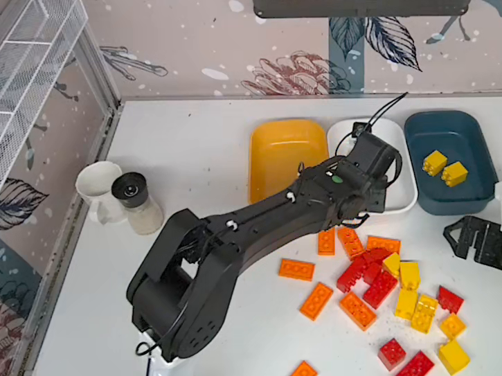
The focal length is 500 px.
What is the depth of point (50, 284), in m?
0.982
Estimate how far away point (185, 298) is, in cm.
49.8
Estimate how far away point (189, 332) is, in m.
0.490
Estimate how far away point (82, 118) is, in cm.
116.9
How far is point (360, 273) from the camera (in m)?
0.923
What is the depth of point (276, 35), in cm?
114.9
